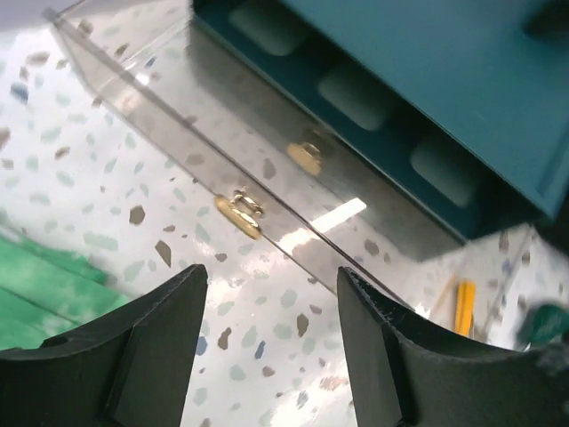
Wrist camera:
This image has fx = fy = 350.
(1) Where along the depth axis is the spot at (538, 270), counting from the camera?
Solution: That's 411 millimetres.
(2) Determine the distance from the spot at (356, 95) to the spot at (140, 33).
Solution: roughly 262 millimetres
(3) Tell me the distance between the camera and the spot at (356, 95).
Solution: Depth: 322 millimetres.
